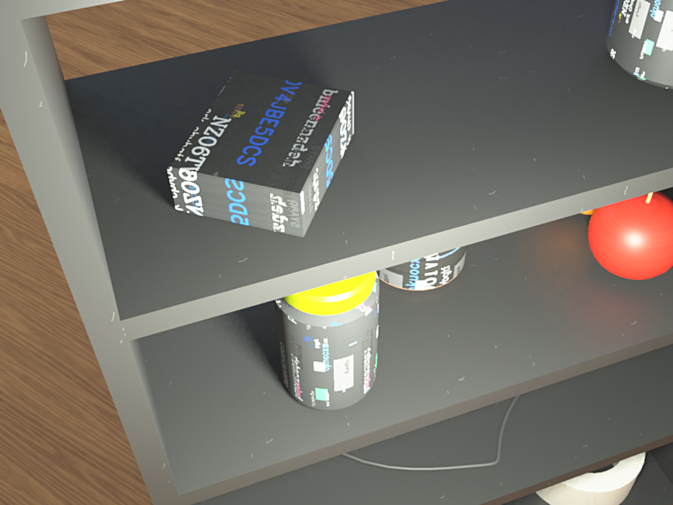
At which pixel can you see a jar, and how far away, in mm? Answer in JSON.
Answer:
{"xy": [330, 341], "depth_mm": 458}

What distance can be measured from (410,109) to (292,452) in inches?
8.47

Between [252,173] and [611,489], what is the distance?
1.826ft

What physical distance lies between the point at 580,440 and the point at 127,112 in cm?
45.3

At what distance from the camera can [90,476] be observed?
85.9 centimetres

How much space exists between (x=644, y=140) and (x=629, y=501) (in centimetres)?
50.3

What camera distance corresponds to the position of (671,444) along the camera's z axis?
2.655ft

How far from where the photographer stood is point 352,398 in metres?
0.505

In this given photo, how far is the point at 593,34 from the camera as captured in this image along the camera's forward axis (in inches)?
20.08

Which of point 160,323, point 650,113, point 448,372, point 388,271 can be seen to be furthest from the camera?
point 388,271

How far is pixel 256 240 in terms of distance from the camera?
39.1 cm

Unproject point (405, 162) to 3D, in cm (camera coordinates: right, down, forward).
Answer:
(3.6, -4.7, 42.9)

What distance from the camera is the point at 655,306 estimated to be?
0.568 m

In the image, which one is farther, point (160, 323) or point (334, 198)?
point (334, 198)

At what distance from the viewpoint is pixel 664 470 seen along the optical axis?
0.833 metres

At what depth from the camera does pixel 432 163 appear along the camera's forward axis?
428 millimetres

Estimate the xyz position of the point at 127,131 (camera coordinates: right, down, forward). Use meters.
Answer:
(-0.115, -0.067, 0.451)
